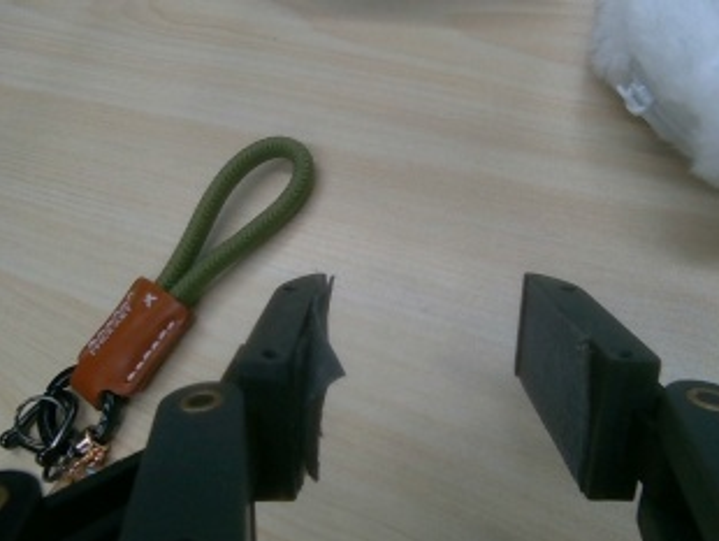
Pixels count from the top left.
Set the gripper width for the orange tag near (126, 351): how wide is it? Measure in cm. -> 2 cm
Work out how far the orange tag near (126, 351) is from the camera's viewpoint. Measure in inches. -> 6 in
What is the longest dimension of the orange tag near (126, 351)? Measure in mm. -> 38 mm
